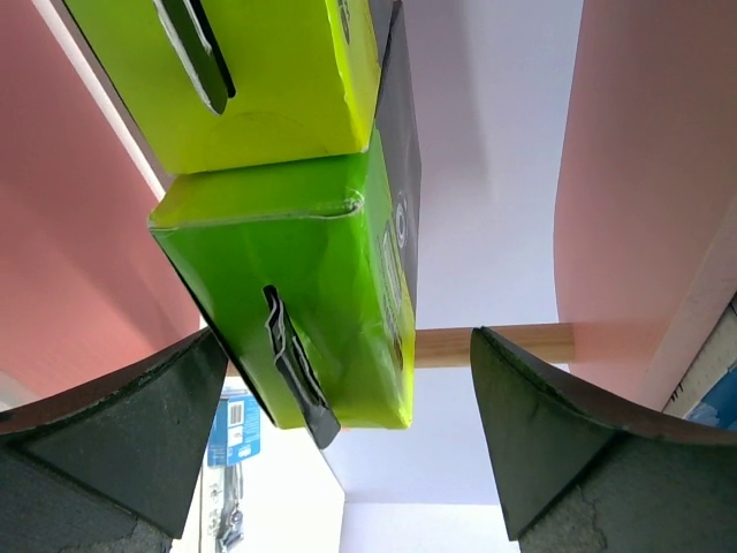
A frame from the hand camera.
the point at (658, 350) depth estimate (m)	0.19
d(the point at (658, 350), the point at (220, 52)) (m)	0.19
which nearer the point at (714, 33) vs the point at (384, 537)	point at (714, 33)
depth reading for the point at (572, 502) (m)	0.08
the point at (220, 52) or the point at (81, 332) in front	point at (220, 52)
